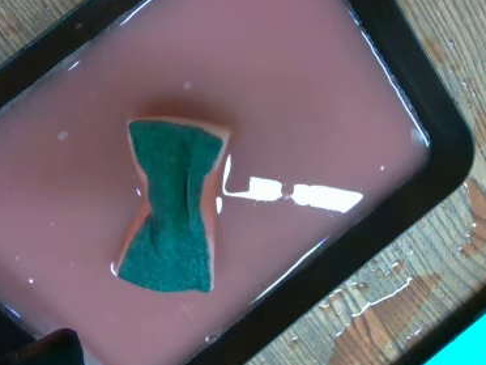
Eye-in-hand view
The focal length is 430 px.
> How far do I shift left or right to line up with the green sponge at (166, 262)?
2.5 inches to the left
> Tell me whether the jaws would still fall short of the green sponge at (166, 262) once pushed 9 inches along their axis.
no
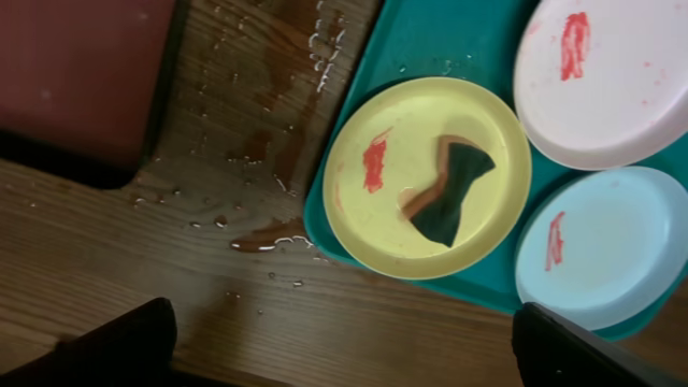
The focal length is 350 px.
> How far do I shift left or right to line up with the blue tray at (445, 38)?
3.3 inches to the right
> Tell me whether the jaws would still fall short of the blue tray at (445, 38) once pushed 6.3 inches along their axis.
yes
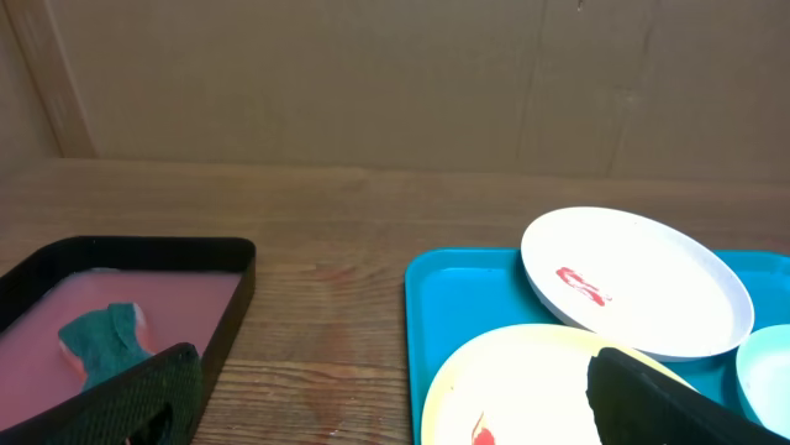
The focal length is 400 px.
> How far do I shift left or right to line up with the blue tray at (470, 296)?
2.6 inches to the right
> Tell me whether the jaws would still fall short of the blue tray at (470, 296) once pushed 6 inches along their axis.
yes
